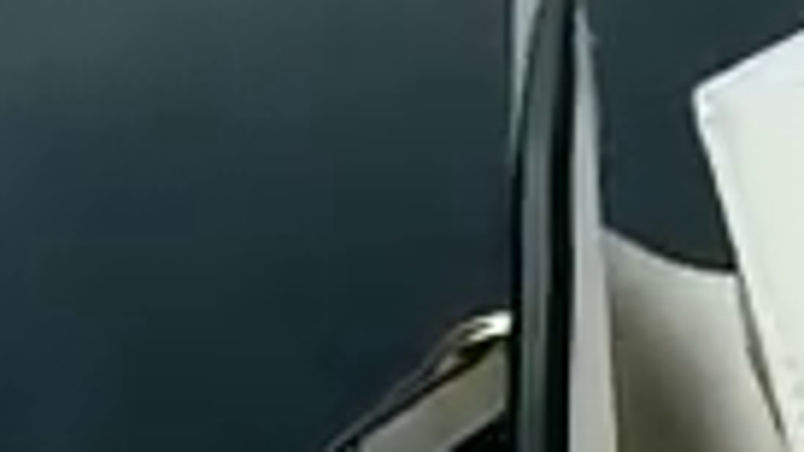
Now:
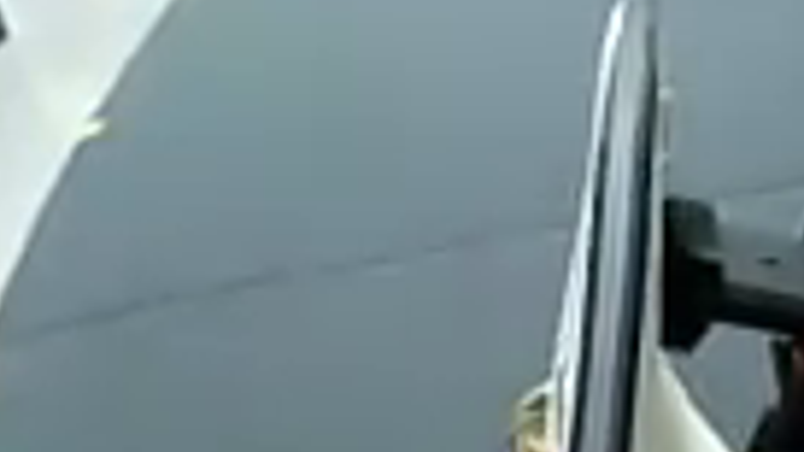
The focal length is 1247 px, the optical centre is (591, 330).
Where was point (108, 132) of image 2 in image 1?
out of view
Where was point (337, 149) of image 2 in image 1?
out of view
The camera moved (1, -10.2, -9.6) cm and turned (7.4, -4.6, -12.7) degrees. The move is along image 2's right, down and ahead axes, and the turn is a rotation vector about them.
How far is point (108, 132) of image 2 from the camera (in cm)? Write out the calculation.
Match in image 1: out of view, so can't triangulate
Depth by eye: about 76.6 cm
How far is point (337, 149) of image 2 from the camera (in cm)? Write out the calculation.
Match in image 1: out of view, so can't triangulate
Depth by eye: about 67.3 cm
